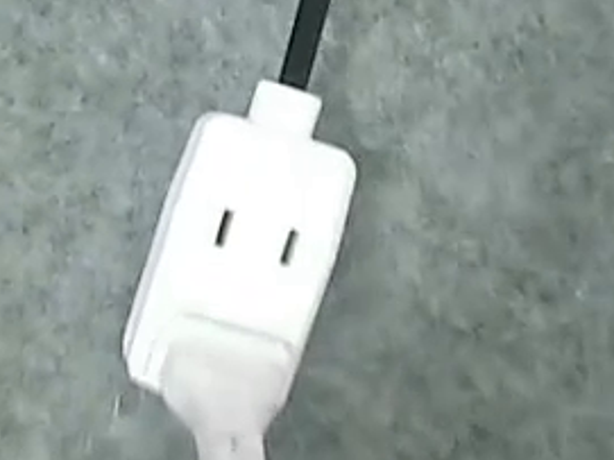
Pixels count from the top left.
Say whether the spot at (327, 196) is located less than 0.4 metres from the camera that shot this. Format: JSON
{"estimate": true}

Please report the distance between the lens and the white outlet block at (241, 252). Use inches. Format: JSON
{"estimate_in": 7.0}

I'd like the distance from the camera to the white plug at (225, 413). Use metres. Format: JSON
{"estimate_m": 0.163}

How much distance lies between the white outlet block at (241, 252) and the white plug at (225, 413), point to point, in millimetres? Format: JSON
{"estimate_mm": 30}

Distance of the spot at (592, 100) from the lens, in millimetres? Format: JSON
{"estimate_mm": 234}

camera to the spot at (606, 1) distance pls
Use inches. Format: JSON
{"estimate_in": 9.3}

